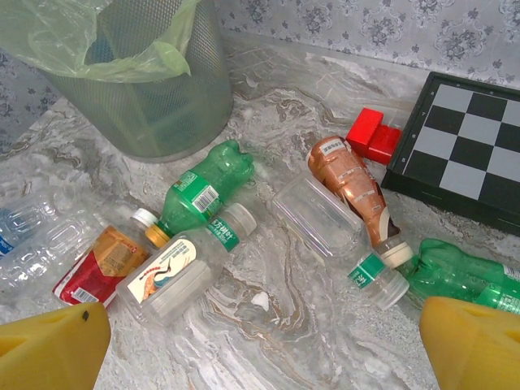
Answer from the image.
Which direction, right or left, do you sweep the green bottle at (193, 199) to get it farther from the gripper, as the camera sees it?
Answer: left
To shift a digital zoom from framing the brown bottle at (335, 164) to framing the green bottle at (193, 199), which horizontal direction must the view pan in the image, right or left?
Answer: left
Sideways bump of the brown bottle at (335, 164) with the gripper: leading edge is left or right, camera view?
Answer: right
